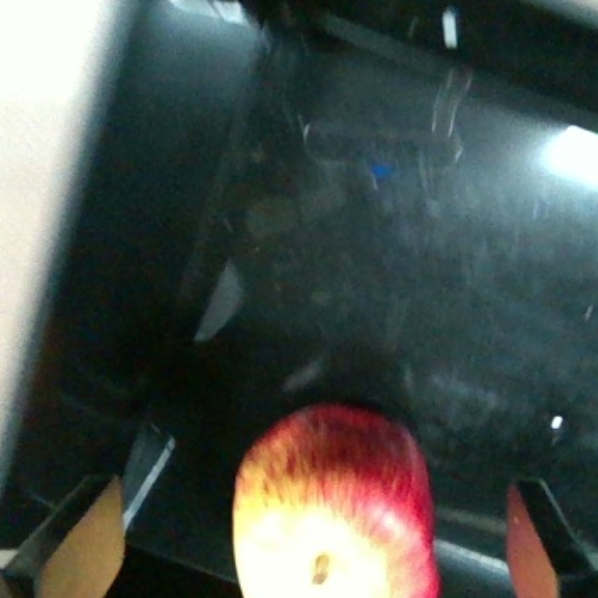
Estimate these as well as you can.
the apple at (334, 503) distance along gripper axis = 1.9 cm.
